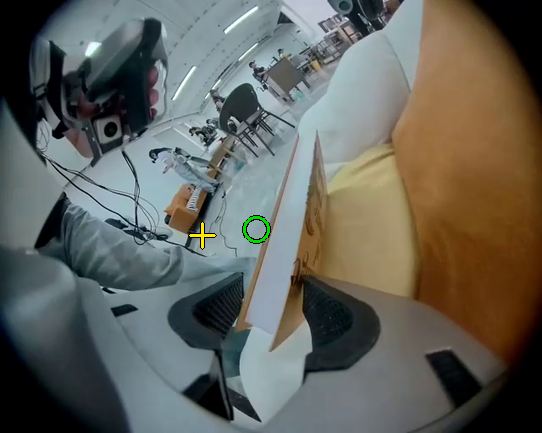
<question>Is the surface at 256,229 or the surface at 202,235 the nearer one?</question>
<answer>surface at 256,229</answer>
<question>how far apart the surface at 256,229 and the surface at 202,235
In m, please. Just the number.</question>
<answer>1.32</answer>
